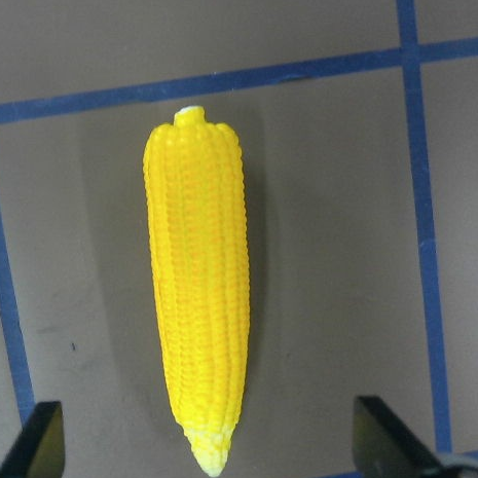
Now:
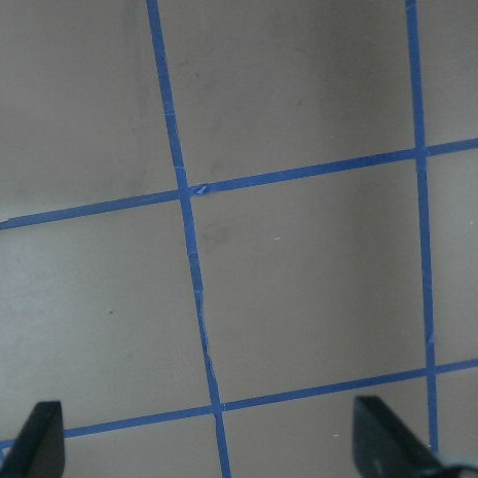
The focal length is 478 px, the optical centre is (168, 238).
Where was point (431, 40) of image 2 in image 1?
[462, 293]
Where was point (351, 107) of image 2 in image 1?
[331, 394]
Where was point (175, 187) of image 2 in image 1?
out of view
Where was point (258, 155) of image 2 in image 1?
[178, 469]
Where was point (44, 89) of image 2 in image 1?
out of view
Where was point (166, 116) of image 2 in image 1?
[20, 409]
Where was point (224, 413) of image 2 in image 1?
out of view
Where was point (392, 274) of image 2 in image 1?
out of view
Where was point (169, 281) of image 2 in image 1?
out of view
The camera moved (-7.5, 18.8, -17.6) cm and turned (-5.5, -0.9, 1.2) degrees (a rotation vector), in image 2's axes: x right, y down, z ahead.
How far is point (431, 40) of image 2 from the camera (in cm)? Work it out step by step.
In image 1: (462, 293)
Lens distortion: small
With the camera's turn undone = (462, 293) rotated by (5.5, 0.9, -1.2) degrees = (471, 241)
Disparity in y = 241 - 40 = 201 px
Pixels from centre = 241 - 238 = 3 px
Depth = (focal length × move down - pixels from centre × move ahead) / disparity = (478 × 18.8 - 3 × (-17.6)) / 201 = (8986.4 - (-52.8)) / 201 = 9039.2 / 201 = 45.0 cm
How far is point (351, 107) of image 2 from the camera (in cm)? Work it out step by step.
In image 1: (331, 394)
Lens distortion: small
With the camera's turn undone = (331, 394) rotated by (5.5, 0.9, -1.2) degrees = (338, 342)
Disparity in y = 342 - 107 = 235 px
Pixels from centre = 342 - 238 = 104 px
Depth = (focal length × move down - pixels from centre × move ahead) / disparity = (478 × 18.8 - 104 × (-17.6)) / 235 = (8986.4 - (-1830.4)) / 235 = 10816.8 / 235 = 46.0 cm
